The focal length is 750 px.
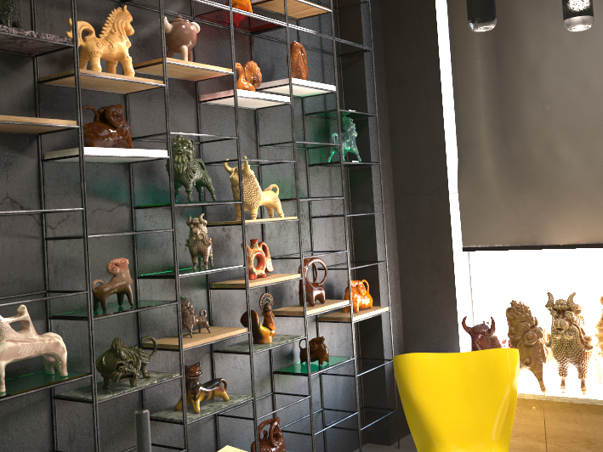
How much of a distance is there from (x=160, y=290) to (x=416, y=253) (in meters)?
2.19

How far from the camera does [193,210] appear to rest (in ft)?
13.2

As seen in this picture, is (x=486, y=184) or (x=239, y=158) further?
(x=486, y=184)

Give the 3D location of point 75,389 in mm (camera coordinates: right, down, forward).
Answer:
(-979, 707, 3362)

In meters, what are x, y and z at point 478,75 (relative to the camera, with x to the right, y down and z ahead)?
(1.20, -1.03, 5.02)

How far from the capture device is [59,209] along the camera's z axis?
3.01 m

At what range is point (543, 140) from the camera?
4774 millimetres

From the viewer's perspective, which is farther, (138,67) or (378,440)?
(378,440)

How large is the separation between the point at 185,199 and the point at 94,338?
2.88ft

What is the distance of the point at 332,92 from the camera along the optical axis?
473cm

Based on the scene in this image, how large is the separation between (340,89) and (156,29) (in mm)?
1756

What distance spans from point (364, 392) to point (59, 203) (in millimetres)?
2809

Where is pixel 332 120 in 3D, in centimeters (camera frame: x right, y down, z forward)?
(21, -73, 516)

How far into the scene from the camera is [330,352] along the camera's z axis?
198 inches

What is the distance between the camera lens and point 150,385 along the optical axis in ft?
11.1

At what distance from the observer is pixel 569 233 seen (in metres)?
4.73

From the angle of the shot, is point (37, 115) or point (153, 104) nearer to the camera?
point (37, 115)

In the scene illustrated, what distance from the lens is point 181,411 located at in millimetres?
3728

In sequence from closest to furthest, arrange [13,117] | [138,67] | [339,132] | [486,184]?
[13,117] → [138,67] → [339,132] → [486,184]

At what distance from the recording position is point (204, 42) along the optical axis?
4.13m

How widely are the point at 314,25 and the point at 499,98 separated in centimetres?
134

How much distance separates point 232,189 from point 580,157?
2.22m

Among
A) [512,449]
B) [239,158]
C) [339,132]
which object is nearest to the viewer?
[239,158]
